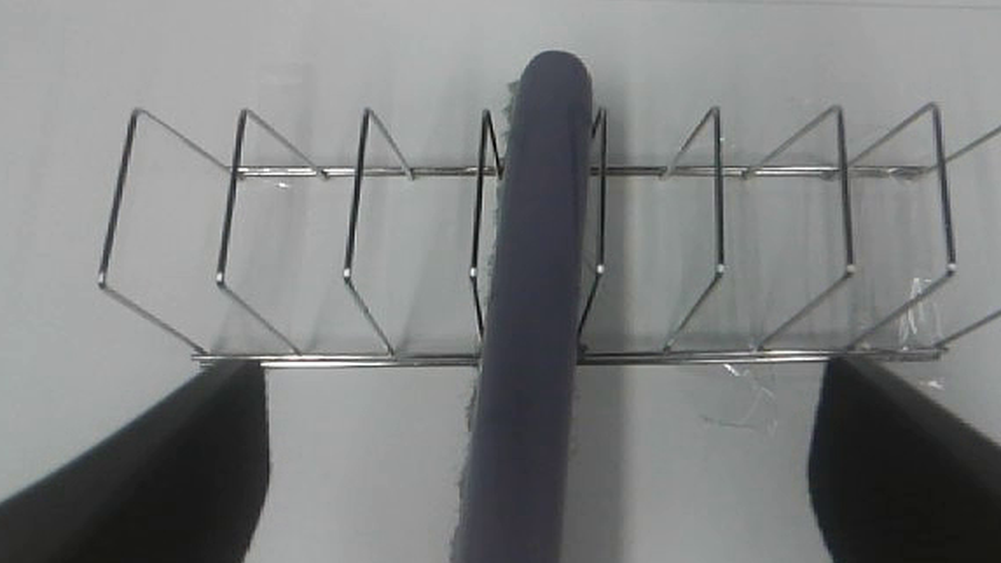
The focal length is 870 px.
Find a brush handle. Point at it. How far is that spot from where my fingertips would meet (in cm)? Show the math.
Where the fingertips would meet: at (541, 418), depth ≈ 12.0 cm
Brush handle: at (507, 541), depth ≈ 22.3 cm
Ahead = object depth − fingertip depth = 22.3 − 12.0 = 10.3 cm
Right of the fingertips ≈ -0.9 cm
Down from the fingertips ≈ 5.8 cm
Straight-line distance = √(ahead² + right² + down²) = √(10.3² + (-0.9)² + 5.8²) = 11.9 cm
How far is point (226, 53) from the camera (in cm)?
39.3
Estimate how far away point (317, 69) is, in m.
0.39
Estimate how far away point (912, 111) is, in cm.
39.9
